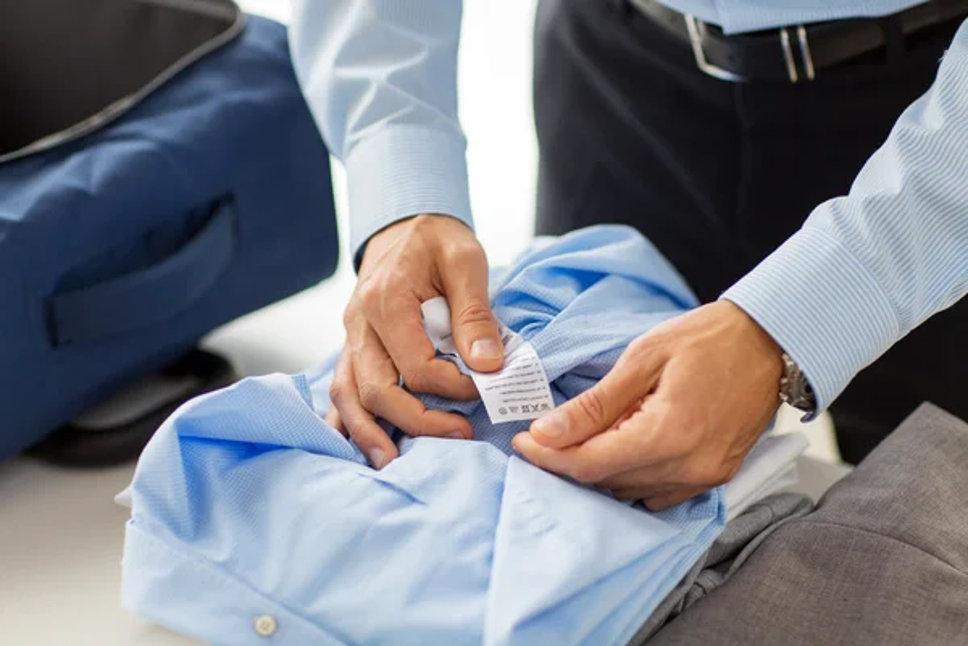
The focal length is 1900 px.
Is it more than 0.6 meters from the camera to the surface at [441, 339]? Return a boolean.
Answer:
True
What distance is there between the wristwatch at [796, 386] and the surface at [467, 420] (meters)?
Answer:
0.193
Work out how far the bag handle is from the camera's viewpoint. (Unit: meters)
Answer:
1.305
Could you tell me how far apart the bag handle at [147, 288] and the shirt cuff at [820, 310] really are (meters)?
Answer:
0.479
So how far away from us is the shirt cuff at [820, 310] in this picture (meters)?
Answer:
1.078
